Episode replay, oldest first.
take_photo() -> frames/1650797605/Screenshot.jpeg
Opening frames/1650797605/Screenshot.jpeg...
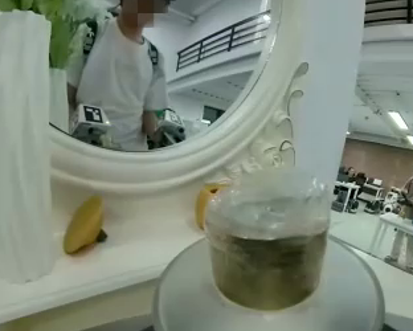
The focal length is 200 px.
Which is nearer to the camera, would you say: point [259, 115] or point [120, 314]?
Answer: Point [120, 314].
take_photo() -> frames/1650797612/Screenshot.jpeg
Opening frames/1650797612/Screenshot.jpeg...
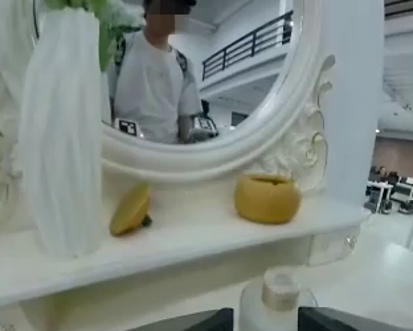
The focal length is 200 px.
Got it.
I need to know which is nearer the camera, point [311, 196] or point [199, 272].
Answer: Point [199, 272].
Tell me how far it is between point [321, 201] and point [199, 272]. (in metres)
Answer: 0.300 m.
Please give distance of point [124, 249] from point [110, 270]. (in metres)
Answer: 0.031 m.
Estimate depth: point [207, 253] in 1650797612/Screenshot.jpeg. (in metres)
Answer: 0.198 m.
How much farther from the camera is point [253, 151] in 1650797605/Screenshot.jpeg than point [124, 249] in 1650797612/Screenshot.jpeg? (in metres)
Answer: 0.175 m.
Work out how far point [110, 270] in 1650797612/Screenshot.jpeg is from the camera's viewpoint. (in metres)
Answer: 0.160 m.
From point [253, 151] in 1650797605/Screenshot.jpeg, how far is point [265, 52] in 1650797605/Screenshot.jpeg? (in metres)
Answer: 0.208 m.
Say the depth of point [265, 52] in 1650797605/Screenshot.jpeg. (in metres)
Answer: 0.381 m.
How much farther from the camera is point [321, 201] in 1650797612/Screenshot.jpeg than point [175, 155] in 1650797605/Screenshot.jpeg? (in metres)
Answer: 0.097 m.
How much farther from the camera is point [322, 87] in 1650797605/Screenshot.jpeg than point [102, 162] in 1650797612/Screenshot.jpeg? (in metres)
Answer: 0.253 m.
